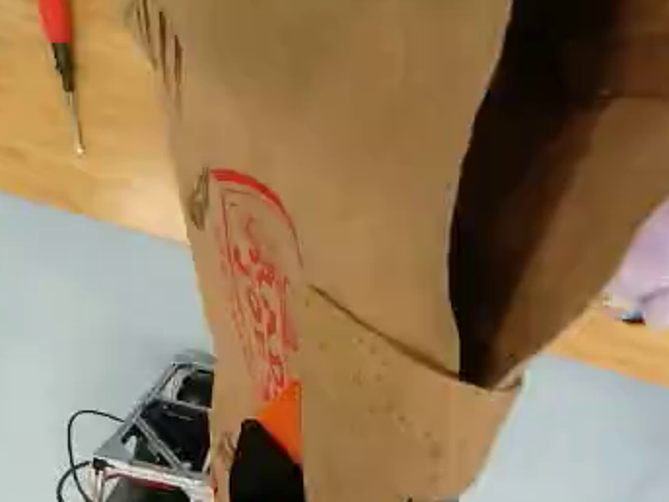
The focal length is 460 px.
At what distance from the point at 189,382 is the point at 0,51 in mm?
759

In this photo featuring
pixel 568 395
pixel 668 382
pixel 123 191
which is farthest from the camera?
pixel 568 395

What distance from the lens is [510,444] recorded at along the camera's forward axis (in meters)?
1.37

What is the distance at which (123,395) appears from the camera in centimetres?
128.7

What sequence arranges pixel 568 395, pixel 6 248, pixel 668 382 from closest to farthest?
1. pixel 668 382
2. pixel 6 248
3. pixel 568 395

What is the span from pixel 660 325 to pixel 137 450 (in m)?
0.77

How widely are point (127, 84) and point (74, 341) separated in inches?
39.67

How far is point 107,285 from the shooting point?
1.24m

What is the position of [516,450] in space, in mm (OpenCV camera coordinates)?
(557, 610, 1380)

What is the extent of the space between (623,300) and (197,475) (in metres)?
0.67

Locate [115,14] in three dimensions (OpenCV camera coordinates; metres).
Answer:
(-0.225, -0.239, 0.503)

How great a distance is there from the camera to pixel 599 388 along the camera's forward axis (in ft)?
4.49

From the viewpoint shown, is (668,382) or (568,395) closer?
(668,382)

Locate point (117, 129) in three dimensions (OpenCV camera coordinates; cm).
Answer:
(-23.6, -13.0, 51.7)

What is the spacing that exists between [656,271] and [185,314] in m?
1.10

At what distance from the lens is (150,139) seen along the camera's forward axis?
20.46 inches

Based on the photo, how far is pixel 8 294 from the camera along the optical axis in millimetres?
1230

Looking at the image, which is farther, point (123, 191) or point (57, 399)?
point (57, 399)

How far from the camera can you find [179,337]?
1.28 m

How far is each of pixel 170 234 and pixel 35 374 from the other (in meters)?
1.07

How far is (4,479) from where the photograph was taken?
129.7 cm

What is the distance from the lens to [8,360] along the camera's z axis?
1.25 meters
